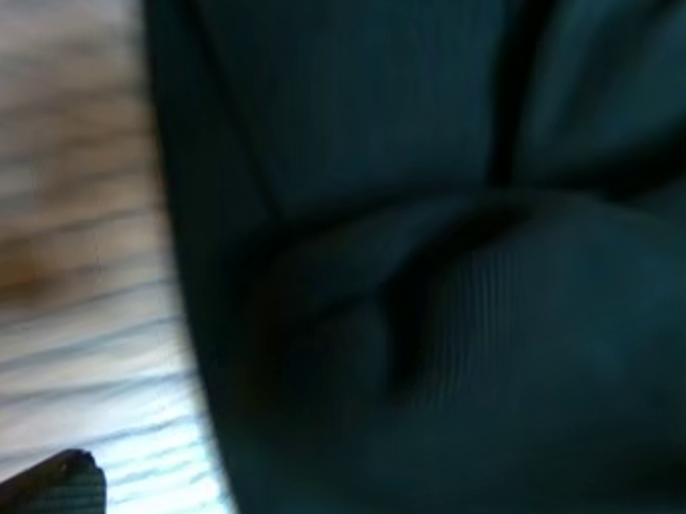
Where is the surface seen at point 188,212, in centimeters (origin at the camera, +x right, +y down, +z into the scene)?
(-2.9, -0.8, 12.5)

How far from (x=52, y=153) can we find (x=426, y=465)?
0.309 feet

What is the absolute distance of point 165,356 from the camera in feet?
0.43

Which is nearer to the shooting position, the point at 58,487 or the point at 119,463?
the point at 58,487

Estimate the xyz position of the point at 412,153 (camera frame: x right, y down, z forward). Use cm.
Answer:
(1.4, -2.1, 13.1)

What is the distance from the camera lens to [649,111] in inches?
5.45

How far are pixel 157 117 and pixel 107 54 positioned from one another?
0.01m

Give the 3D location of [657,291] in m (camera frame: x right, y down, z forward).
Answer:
(0.072, 0.008, 0.139)

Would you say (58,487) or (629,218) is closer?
(58,487)

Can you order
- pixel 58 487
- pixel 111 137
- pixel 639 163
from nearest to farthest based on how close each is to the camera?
pixel 58 487, pixel 111 137, pixel 639 163

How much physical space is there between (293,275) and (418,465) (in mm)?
48

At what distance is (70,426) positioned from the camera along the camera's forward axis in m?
0.13

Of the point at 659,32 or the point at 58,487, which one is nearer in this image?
the point at 58,487

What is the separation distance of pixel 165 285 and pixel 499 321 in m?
0.07

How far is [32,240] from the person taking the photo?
12.1 centimetres

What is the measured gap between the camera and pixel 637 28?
0.438ft

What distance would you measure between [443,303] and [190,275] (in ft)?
0.16

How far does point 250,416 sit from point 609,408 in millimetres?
81

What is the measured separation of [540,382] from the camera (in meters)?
0.14

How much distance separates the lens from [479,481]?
0.455 ft

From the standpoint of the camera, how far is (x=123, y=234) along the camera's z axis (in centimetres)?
12.4

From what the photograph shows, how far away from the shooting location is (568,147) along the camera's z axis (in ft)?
0.45

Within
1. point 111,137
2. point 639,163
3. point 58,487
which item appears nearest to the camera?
point 58,487
